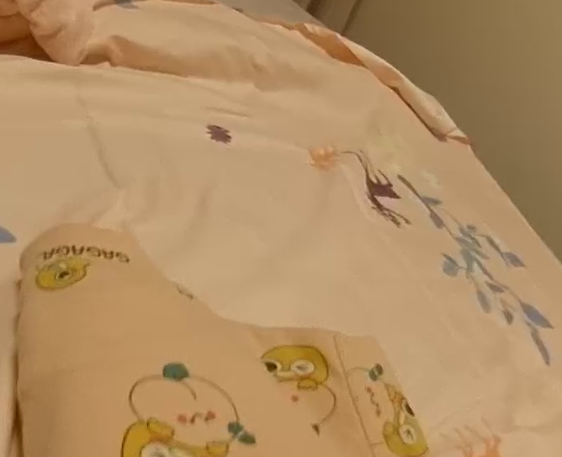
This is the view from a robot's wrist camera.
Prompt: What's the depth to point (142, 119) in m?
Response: 0.446 m.

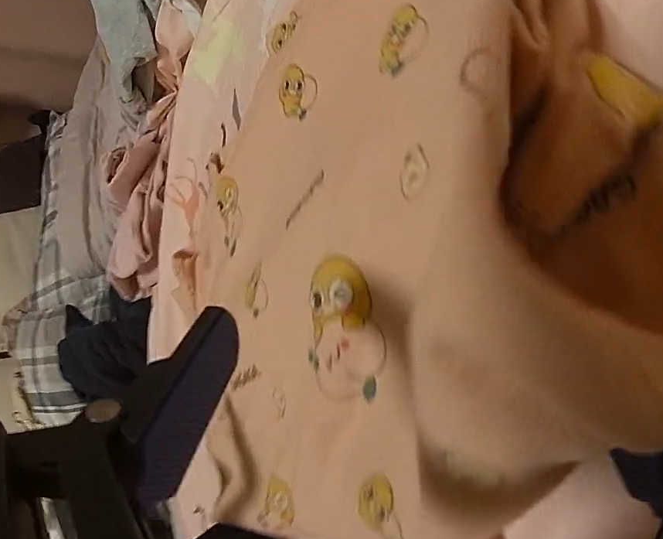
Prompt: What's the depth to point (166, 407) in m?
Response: 0.086 m.

